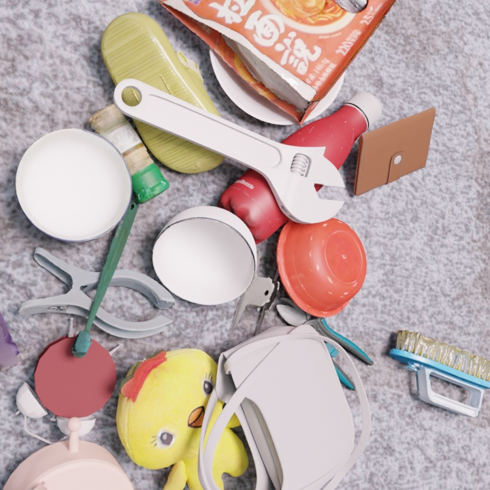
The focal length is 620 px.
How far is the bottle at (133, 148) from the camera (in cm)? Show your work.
Opposite edges: (101, 109), (155, 197)
Actual size parallel to the image plane ≈ 11.5 cm
Apparent size = √((155 − 101)² + (197 − 109)²) = 103 px
Depth = focal length × actual size ÷ apparent size = 620 × 11.5 ÷ 103 = 69.2 cm
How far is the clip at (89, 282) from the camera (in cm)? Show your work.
Opposite edges: (34, 260), (172, 296)
Actual size parallel to the image plane ≈ 15.5 cm
Apparent size = √((172 − 34)² + (296 − 260)²) = 143 px
Depth = focal length × actual size ÷ apparent size = 620 × 15.5 ÷ 143 = 67.2 cm
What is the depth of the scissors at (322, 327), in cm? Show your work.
Opposite edges: (276, 301), (353, 384)
Actual size parallel to the image plane ≈ 13.8 cm
Apparent size = √((353 − 276)² + (384 − 301)²) = 113 px
Depth = focal length × actual size ÷ apparent size = 620 × 13.8 ÷ 113 = 75.7 cm
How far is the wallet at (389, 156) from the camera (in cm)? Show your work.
Opposite edges: (433, 107), (355, 195)
Actual size parallel to the image plane ≈ 14.6 cm
Apparent size = √((433 − 355)² + (195 − 107)²) = 118 px
Depth = focal length × actual size ÷ apparent size = 620 × 14.6 ÷ 118 = 76.7 cm
